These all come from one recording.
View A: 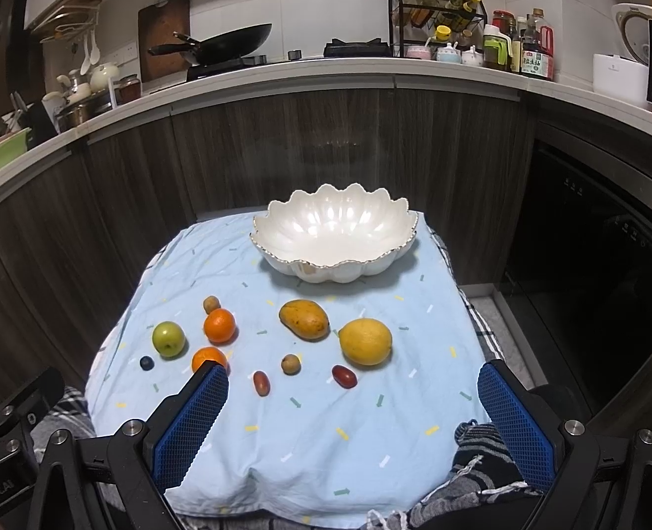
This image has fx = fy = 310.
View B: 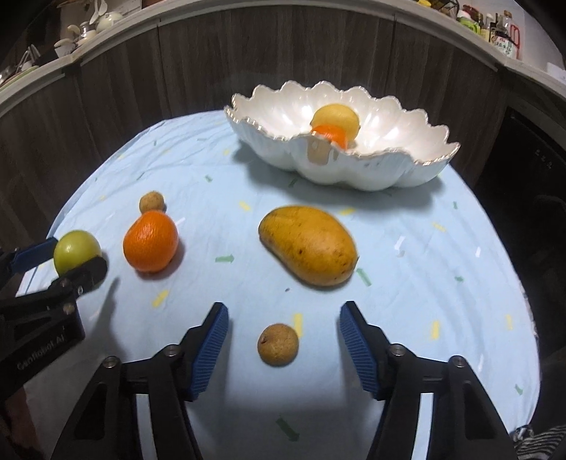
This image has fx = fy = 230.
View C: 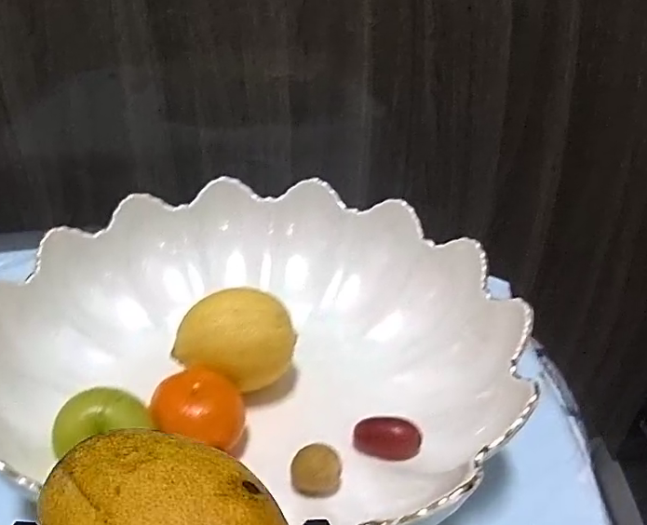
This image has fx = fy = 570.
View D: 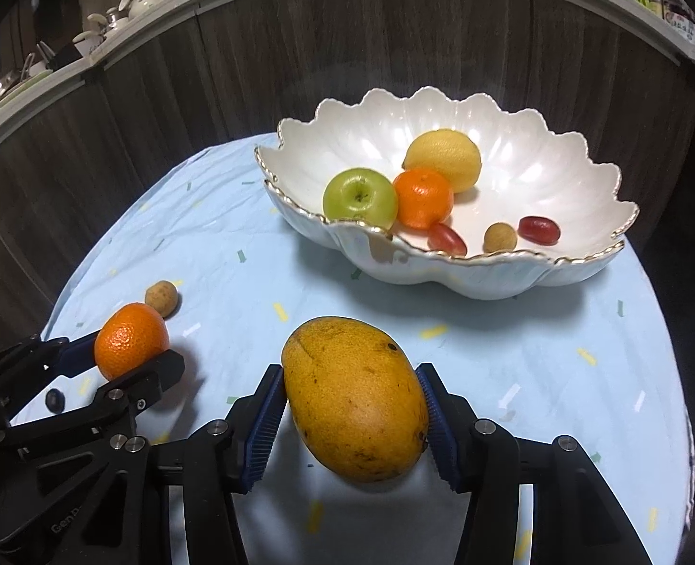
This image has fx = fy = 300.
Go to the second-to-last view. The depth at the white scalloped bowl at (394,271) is 36cm.
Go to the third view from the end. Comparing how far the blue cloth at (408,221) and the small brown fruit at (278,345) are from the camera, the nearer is the small brown fruit.
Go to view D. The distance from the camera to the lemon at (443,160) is 20cm.
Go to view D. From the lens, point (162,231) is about 25cm away.
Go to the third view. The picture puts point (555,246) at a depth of 64cm.
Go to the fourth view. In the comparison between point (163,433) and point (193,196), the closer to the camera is point (163,433).
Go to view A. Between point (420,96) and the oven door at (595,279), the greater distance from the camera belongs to point (420,96).
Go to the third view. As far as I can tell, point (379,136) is 57cm from the camera.
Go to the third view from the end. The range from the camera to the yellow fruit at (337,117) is 25cm.
